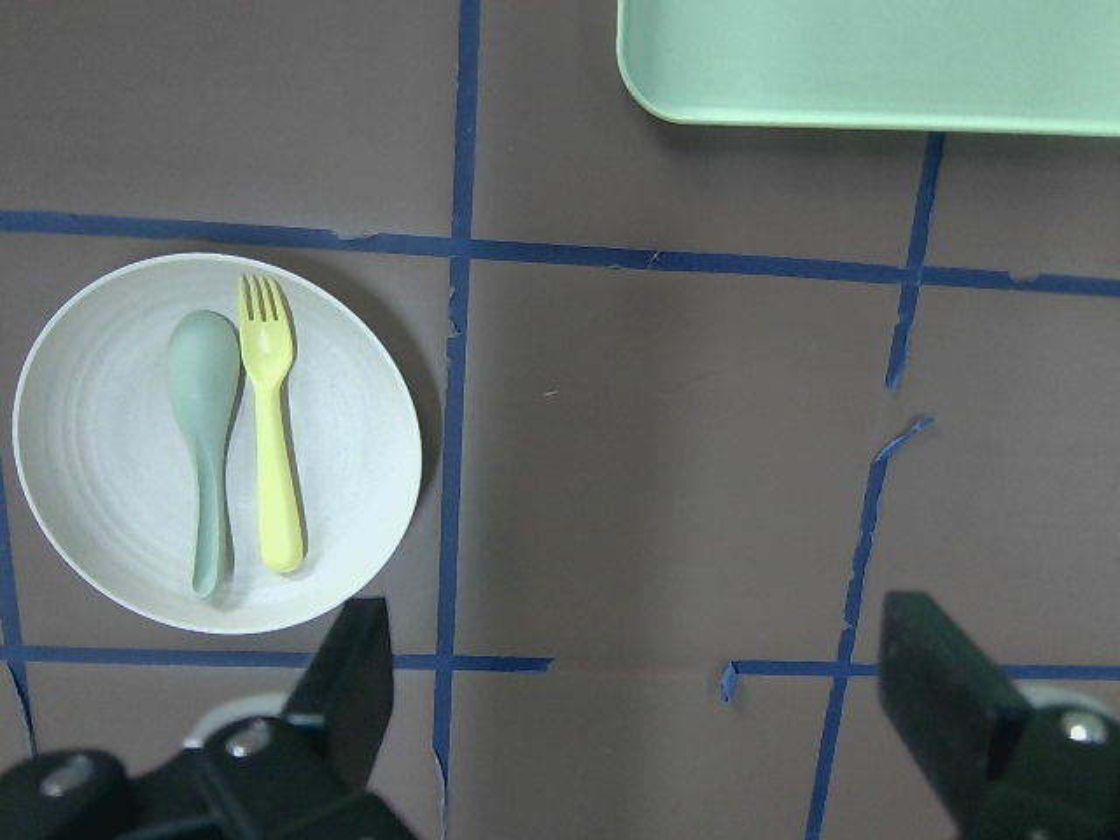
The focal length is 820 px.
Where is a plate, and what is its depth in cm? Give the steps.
Pixel: (102, 462)
Edges: (14, 443), (419, 443)
Size in the image = 419 - 14 = 405 px
Actual size ≈ 19.7 cm
Depth = focal length * actual size / size in the image = 820 * 19.7 / 405 = 39.9 cm
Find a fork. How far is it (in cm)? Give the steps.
Pixel: (263, 307)
Edges: (262, 277), (281, 571)
Size in the image = sqrt((281 - 262)^2 + (571 - 277)^2) = 295 px
Actual size ≈ 15.5 cm
Depth = focal length * actual size / size in the image = 820 * 15.5 / 295 = 43.1 cm
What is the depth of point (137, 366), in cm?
41.7
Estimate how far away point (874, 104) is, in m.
0.406
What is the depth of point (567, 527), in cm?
45.6
